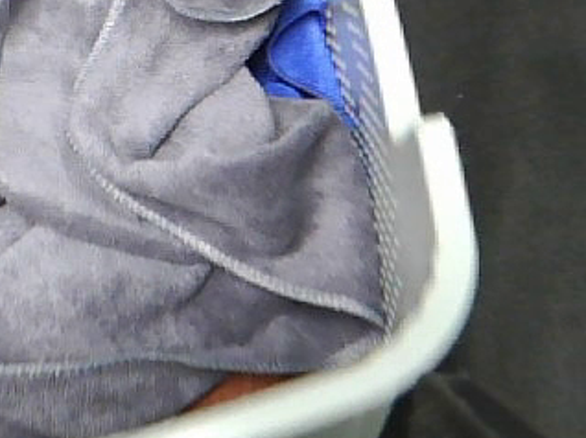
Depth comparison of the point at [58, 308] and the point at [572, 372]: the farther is the point at [572, 372].
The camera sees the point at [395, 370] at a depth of 237 millimeters.
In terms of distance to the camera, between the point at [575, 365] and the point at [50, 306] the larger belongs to the point at [575, 365].
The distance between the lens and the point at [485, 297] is 447 millimeters.
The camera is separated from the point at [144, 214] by 363 millimeters.
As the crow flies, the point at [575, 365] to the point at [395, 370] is 221 millimeters.
